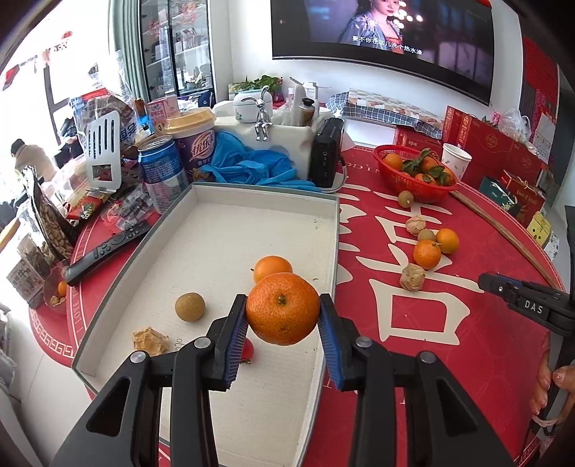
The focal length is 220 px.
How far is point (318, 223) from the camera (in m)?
0.275
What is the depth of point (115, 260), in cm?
24.2
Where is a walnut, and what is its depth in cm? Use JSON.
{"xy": [150, 340], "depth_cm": 14.7}
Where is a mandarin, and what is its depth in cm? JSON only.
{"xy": [282, 308], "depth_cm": 9.5}
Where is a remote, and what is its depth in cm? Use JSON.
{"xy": [108, 252], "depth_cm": 23.2}
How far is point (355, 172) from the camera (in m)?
0.384
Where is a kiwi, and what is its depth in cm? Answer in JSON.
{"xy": [189, 306], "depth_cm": 17.3}
